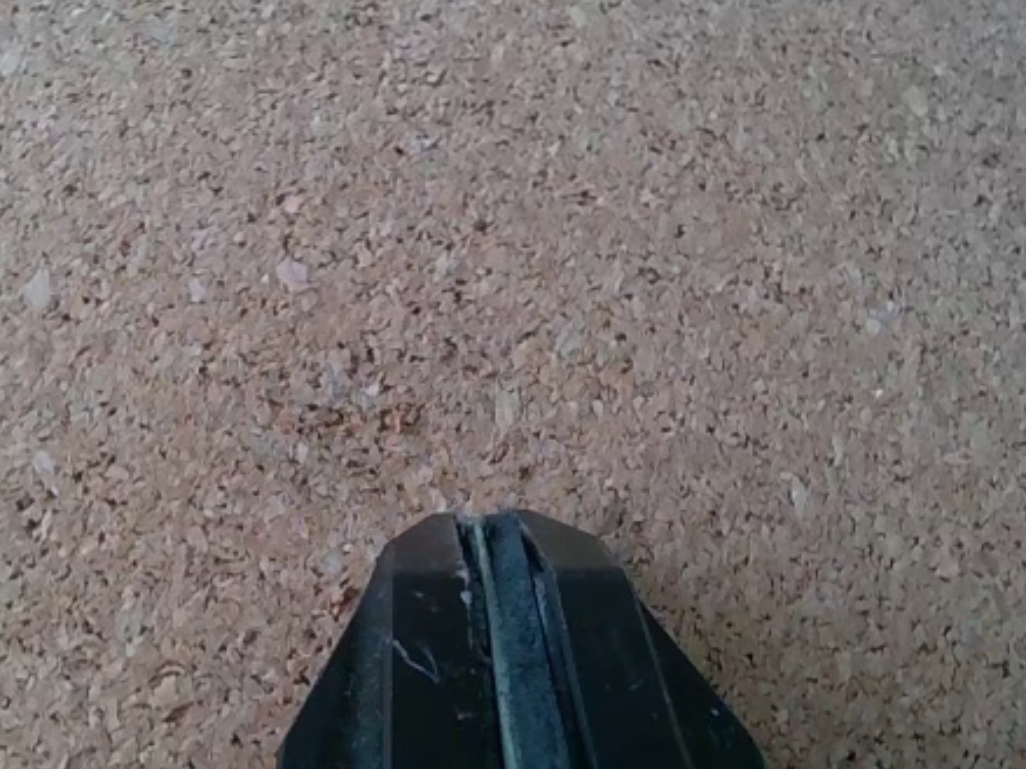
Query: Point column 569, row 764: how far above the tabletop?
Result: approximately 0.038 m
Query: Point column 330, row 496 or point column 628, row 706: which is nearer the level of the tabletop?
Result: point column 330, row 496
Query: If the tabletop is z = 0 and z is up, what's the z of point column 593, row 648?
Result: approximately 0.033 m
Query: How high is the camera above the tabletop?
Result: approximately 0.104 m
